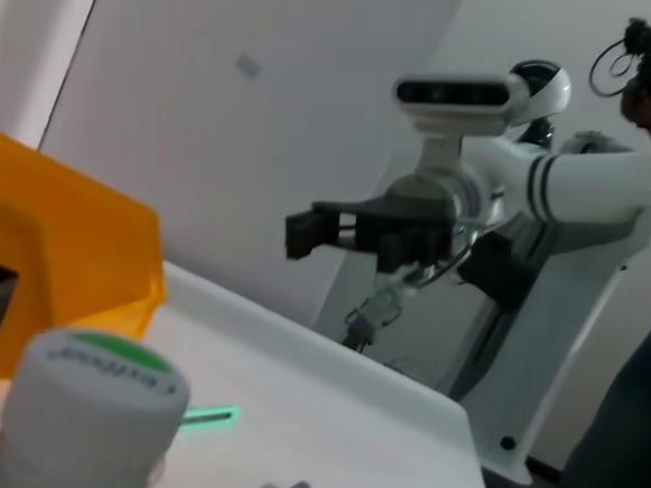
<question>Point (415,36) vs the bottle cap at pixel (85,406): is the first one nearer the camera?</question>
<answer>no</answer>
